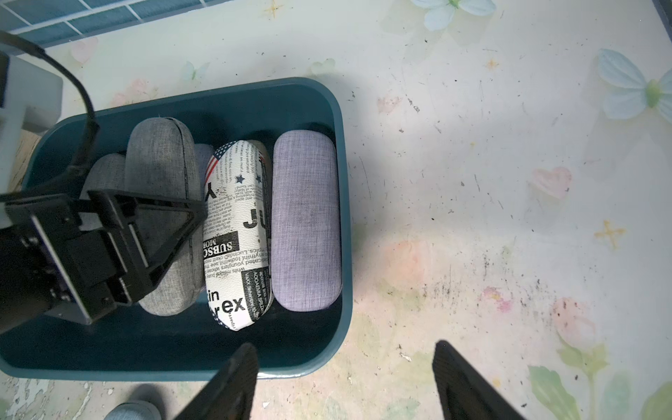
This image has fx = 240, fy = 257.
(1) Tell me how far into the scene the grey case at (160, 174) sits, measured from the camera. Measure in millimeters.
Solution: 208 millimeters
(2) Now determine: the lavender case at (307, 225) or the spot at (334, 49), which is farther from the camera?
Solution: The spot at (334, 49)
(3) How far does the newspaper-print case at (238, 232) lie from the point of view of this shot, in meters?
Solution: 0.21 meters
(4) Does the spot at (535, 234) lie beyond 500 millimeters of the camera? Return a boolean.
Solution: False
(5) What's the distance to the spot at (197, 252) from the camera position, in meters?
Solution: 0.22 meters
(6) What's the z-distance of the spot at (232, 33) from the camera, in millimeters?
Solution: 366 millimeters
